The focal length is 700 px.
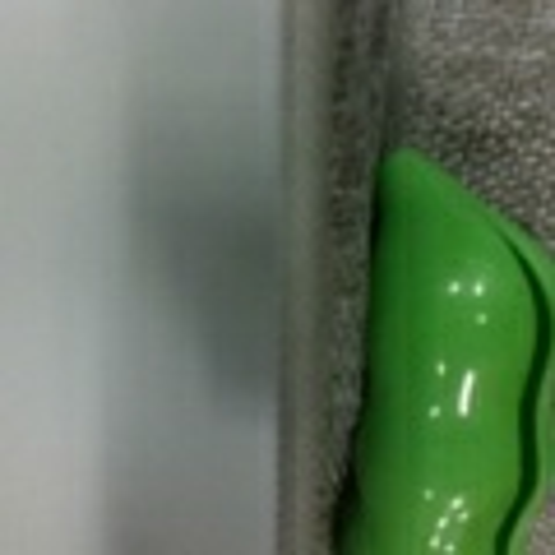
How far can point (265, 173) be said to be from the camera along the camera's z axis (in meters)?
0.209

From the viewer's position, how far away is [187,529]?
0.253 metres

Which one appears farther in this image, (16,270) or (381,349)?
(16,270)

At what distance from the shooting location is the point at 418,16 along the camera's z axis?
4.07 inches

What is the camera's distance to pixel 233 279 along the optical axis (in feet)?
0.724

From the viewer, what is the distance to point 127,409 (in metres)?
0.236

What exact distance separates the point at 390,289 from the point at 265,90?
122 millimetres

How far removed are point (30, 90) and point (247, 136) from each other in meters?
0.062

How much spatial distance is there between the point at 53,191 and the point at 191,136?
1.78 inches

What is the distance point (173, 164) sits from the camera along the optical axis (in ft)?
0.680

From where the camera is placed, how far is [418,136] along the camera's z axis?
0.357ft

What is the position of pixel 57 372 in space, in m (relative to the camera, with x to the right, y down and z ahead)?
(-0.080, 0.024, 0.232)

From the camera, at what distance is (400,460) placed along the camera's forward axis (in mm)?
100

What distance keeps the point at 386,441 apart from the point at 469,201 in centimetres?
3.6

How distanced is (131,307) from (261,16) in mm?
96

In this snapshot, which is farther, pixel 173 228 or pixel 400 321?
pixel 173 228

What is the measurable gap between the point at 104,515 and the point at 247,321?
90 millimetres

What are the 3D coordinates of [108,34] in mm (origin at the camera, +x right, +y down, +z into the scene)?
(-53, -73, 195)

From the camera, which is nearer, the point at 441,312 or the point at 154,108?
the point at 441,312

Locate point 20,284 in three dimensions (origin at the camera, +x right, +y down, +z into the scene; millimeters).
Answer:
(-87, -5, 221)

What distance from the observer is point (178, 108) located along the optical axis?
20.2 centimetres
